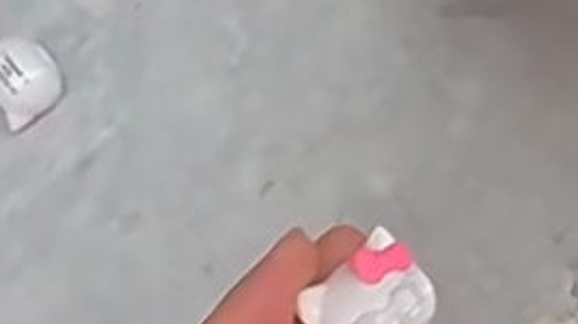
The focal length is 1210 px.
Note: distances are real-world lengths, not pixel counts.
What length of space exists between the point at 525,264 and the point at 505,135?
0.137ft

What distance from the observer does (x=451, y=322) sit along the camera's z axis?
0.358 metres

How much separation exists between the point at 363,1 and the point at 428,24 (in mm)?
22

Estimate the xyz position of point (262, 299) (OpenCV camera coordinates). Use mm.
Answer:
(-5, 27, 236)

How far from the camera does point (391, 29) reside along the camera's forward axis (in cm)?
39.0

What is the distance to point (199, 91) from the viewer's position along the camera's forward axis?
385 mm

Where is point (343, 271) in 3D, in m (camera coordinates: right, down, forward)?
(0.011, 0.021, 0.240)

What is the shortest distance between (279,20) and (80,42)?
0.065 m

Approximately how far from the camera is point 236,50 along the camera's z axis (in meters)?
0.389

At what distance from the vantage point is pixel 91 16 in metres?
0.393

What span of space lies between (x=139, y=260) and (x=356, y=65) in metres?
0.093

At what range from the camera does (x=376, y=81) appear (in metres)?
0.386

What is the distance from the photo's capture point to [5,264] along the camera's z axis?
0.364 metres

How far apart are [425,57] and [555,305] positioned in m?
0.087

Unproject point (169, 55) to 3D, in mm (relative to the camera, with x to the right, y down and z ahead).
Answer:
(-38, -34, 389)

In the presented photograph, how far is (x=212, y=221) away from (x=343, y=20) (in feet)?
0.258

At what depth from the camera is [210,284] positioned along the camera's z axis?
0.364 metres

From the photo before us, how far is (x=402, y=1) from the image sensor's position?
0.393 m
